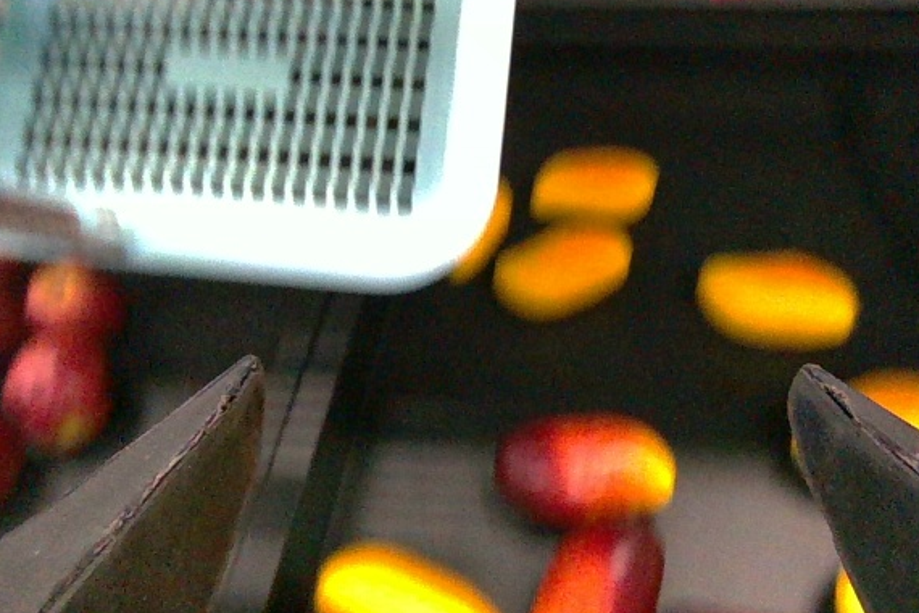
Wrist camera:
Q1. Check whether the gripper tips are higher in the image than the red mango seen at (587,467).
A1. yes

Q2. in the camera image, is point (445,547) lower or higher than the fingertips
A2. lower

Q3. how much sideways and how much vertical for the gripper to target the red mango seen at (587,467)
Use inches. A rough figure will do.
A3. right by 3 inches, down by 10 inches

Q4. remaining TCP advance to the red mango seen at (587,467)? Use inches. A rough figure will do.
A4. 8 inches

